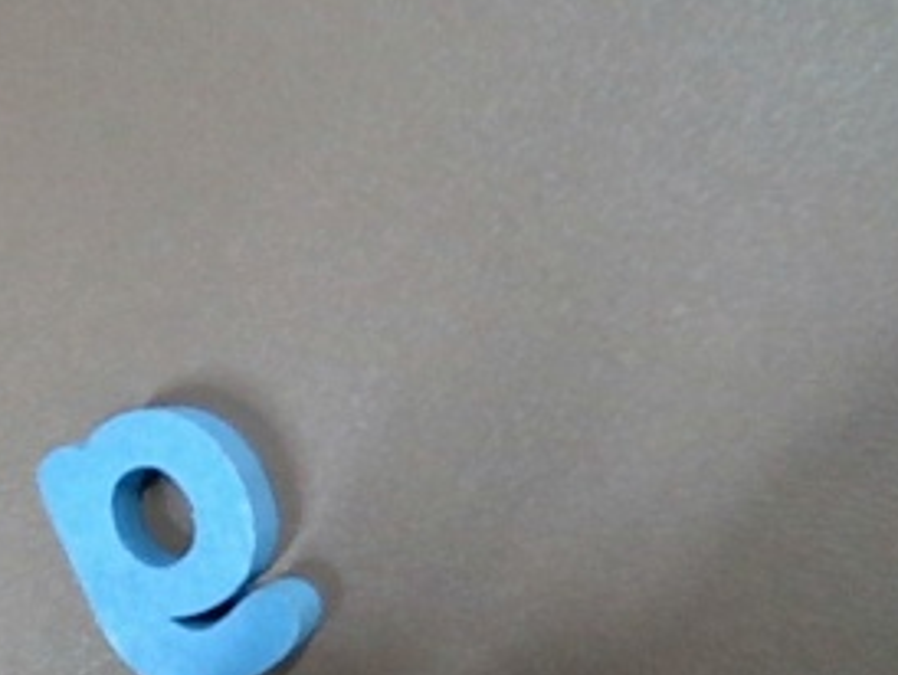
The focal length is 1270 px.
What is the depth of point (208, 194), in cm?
14.2
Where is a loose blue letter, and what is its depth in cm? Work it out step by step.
Position in the image: (168, 555)
Opposite edges: (86, 595), (276, 506)
Apparent size = √((276 - 86)² + (595 - 506)²) = 210 px
Physical size ≈ 2.4 cm
Depth = focal length × physical size / apparent size = 1270 × 2.4 / 210 = 14.5 cm
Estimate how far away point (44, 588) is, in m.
0.156
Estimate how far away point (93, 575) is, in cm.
14.4
